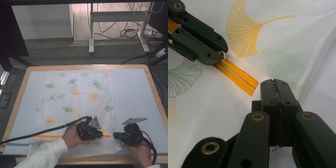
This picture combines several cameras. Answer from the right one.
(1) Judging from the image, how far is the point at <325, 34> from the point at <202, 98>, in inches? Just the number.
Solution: 4.4
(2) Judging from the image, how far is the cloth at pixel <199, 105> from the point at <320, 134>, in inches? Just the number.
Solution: 4.1
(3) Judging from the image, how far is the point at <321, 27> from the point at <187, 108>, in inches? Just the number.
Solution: 5.2
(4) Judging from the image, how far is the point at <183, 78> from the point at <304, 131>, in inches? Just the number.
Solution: 5.0
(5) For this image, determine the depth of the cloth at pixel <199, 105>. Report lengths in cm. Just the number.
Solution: 13.2
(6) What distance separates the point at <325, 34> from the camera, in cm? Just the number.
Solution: 11.4
